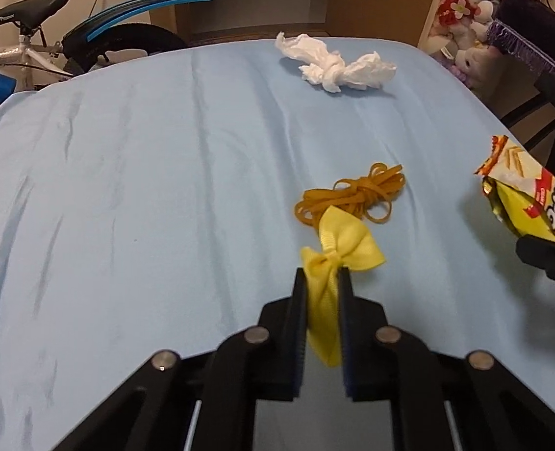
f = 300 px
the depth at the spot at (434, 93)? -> approximately 0.263 meters
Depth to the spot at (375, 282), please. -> approximately 0.161 meters
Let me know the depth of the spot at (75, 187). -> approximately 0.198 meters
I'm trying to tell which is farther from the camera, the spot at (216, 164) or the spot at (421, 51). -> the spot at (421, 51)
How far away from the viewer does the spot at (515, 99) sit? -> approximately 0.534 meters
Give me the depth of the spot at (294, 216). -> approximately 0.184 meters
